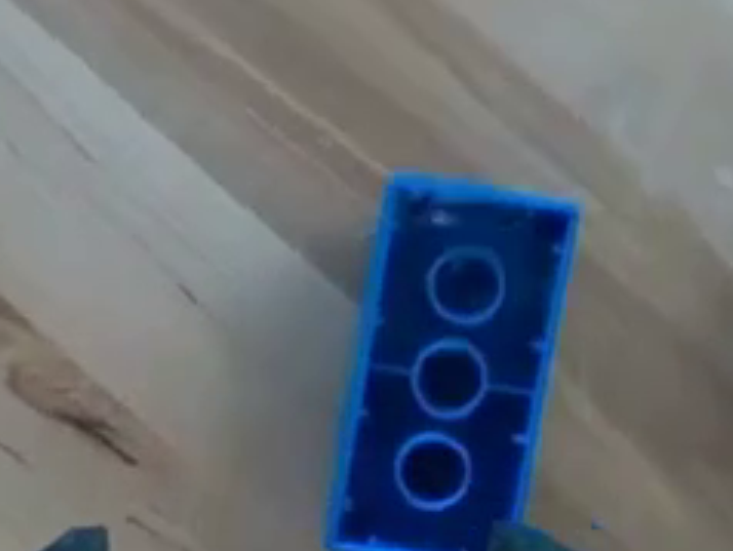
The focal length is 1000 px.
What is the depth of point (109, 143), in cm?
19.1
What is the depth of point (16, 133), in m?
0.192
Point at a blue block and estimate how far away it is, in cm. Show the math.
Location: (475, 241)
Opposite edges: (358, 358), (542, 393)
Apparent size = sqrt((542 - 358)^2 + (393 - 358)^2) = 187 px
True size ≈ 3.2 cm
Distance from the camera = focal length * true size / apparent size = 1000 * 3.2 / 187 = 17.1 cm
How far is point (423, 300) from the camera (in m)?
0.172
